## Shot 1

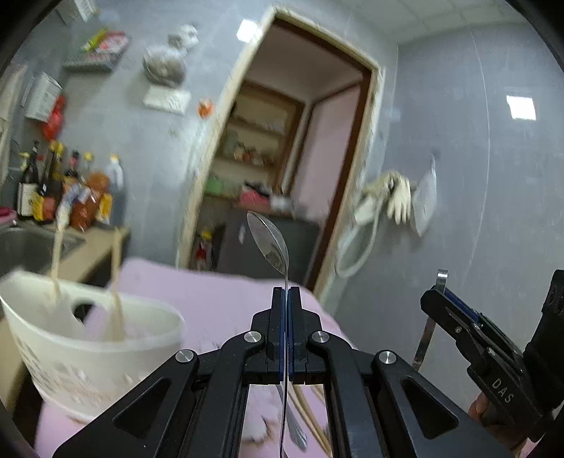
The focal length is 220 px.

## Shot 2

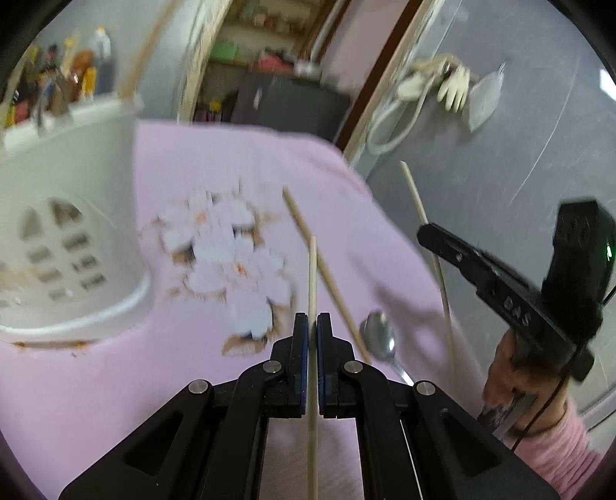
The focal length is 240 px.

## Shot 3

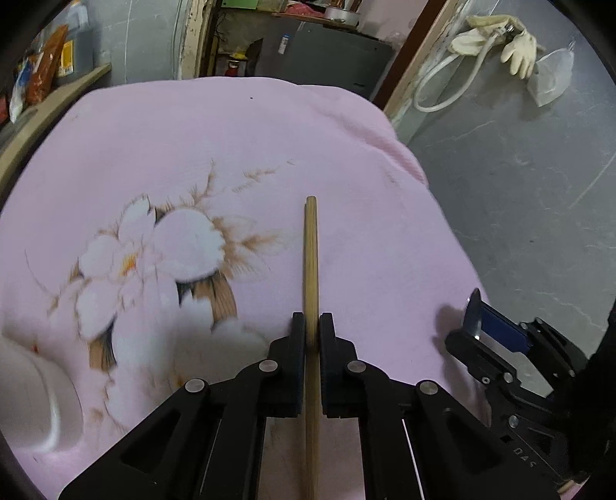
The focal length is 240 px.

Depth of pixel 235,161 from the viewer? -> 172 millimetres
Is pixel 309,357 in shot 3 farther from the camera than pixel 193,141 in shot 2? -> no
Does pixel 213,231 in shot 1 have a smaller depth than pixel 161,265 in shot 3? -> no
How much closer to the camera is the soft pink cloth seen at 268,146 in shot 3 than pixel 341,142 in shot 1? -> 1276 millimetres
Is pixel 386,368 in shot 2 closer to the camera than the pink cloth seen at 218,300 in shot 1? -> yes
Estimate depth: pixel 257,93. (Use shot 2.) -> 1017 millimetres
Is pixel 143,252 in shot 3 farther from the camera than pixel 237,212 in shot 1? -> no
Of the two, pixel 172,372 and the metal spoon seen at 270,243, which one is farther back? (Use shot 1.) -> the metal spoon seen at 270,243
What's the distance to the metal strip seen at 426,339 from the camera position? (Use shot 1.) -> 120 millimetres
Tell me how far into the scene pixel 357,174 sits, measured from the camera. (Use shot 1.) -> 1050 millimetres
